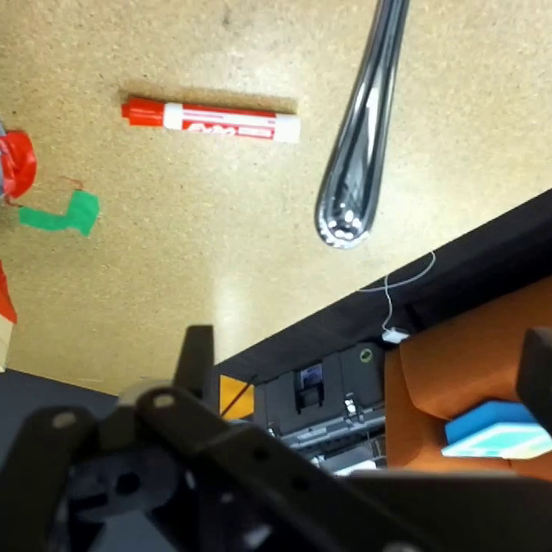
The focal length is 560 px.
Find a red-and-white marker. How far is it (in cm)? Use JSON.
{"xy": [267, 125], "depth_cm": 40.5}
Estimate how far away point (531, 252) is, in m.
2.198
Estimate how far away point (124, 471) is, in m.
0.113
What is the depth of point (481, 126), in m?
0.427
